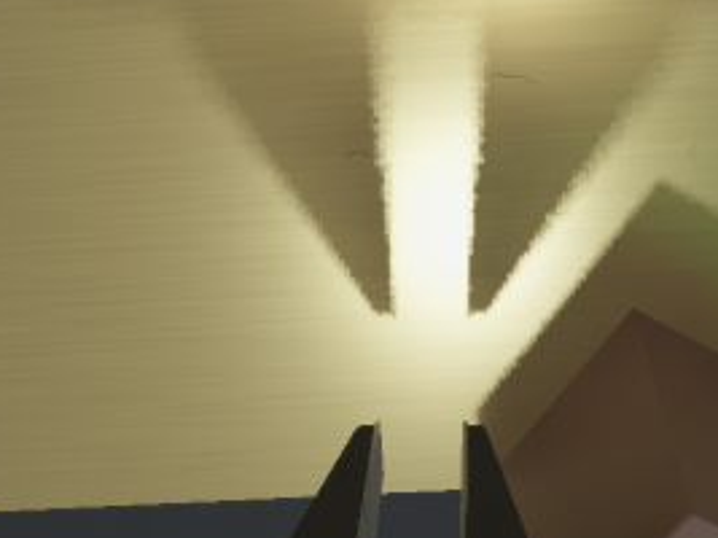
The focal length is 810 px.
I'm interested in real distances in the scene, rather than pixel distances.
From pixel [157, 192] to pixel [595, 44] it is 3.4 in.
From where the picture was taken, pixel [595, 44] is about 5.2 in away.
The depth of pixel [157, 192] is 6.3 in.
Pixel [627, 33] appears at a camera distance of 5.2 in.
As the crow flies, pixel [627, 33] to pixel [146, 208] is 3.8 in.
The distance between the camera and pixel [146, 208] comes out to 6.4 in.
